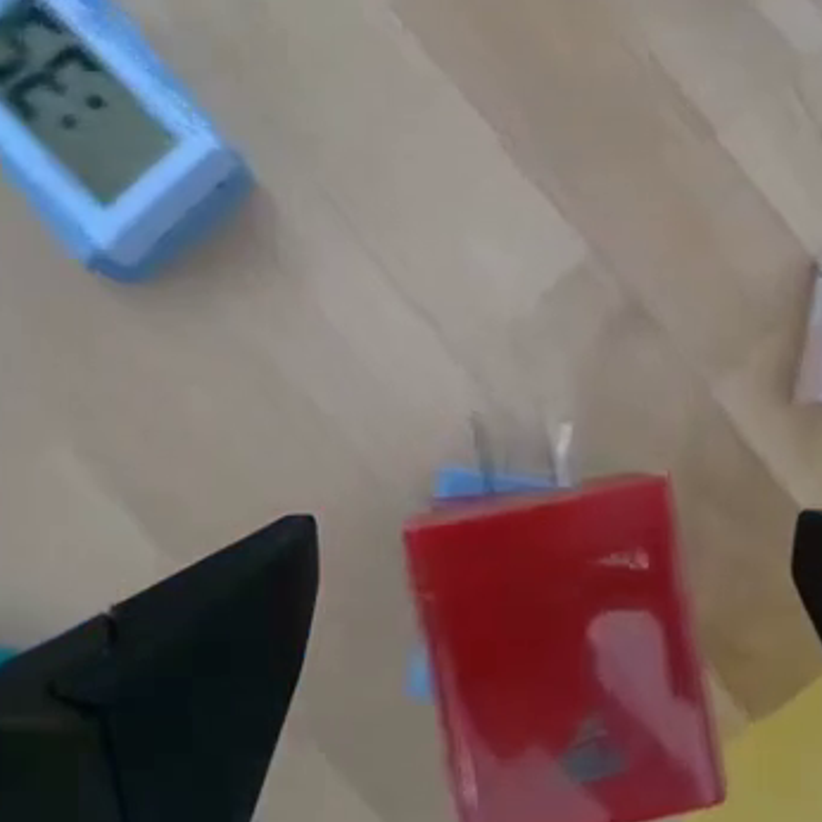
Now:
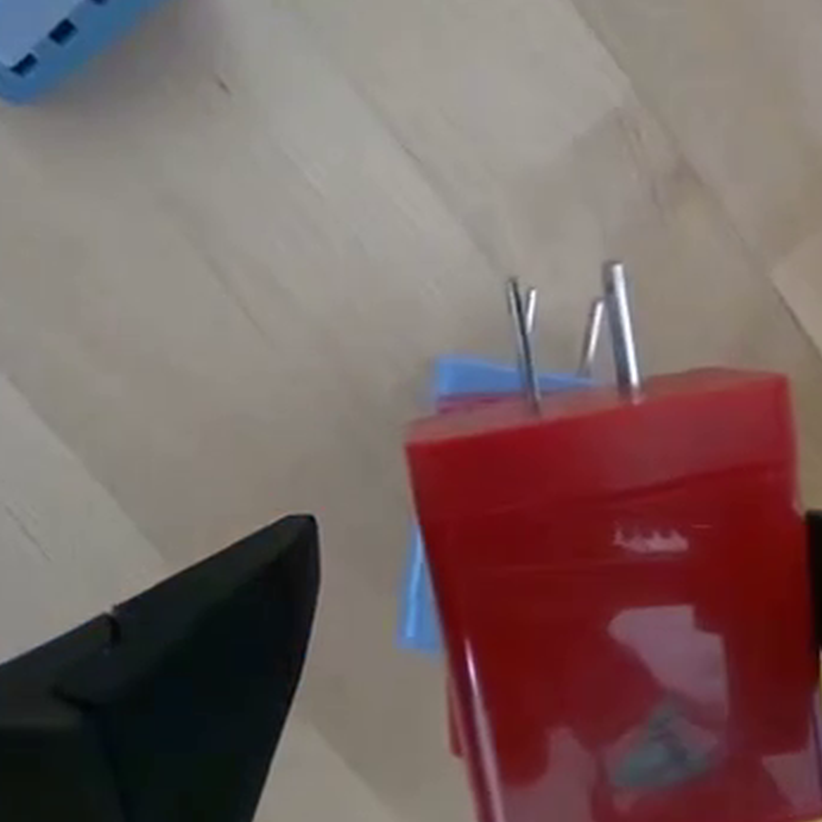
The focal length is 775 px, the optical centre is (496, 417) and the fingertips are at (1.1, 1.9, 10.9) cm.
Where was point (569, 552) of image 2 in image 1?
[523, 609]
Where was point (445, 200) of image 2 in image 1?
[445, 344]
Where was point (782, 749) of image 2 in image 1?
[683, 752]
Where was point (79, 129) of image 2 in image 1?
[172, 302]
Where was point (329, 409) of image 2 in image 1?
[351, 510]
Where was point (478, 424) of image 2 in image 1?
[454, 514]
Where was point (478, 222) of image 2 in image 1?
[472, 360]
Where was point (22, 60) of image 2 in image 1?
[139, 261]
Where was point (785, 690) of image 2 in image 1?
[682, 708]
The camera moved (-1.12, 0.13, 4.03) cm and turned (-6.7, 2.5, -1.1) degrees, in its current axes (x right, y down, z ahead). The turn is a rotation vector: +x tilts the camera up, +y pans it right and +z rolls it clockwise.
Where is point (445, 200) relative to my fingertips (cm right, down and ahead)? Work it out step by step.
In image 1: (445, 344)
Lens distortion: small
Corrected for the turn = (445, 344) rotated by (6.7, -2.5, 1.1) degrees = (412, 249)
Shift in y = 249 − 200 = 49 px
Pixels from centre = 249 − 417 = -168 px
Depth = (focal length × move down − pixels from centre × move ahead) ÷ shift = (775 × 0.13 − (-168) × 4.03) ÷ 49 = (100.75 − (-677.04)) ÷ 49 = 777.79 ÷ 49 = 15.9 cm
Right of the camera = (x − centre x) × depth ÷ focal length = (445 − 496) × 15.9 ÷ 775 = -1.0 cm
Down from the camera = (y − centre y) × depth ÷ focal length = (200 − 417) × 15.9 ÷ 775 = -4.5 cm
From the fingertips = (right, down, depth) − fingertips = (-1.0, -4.5, 15.9) − (1.1, 1.9, 10.9) = (-2.1, -6.4, 5.0) cm
Is that point where the fingertips would close? no
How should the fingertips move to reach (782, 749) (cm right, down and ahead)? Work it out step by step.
In image 1: (683, 752)
Lens distortion: small
Corrected for the turn = (683, 752) rotated by (6.7, -2.5, 1.1) degrees = (635, 650)
Shift in x = 635 − 782 = -147 px
Pixels from centre = 635 − 496 = 139 px
Depth = (focal length × move right − pixels from centre × move ahead) ÷ shift = (775 × (-1.12) − 139 × 4.03) ÷ (-147) = (-868 − 560.17) ÷ (-147) = -1428.17 ÷ (-147) = 9.7 cm
Right of the camera = (x − centre x) × depth ÷ focal length = (782 − 496) × 9.7 ÷ 775 = 3.6 cm
Down from the camera = (y − centre y) × depth ÷ focal length = (749 − 417) × 9.7 ÷ 775 = 4.2 cm
From the fingertips = (right, down, depth) − fingertips = (3.6, 4.2, 9.7) − (1.1, 1.9, 10.9) = (2.5, 2.3, -1.2) cm
Is that point where the fingertips would close? maybe
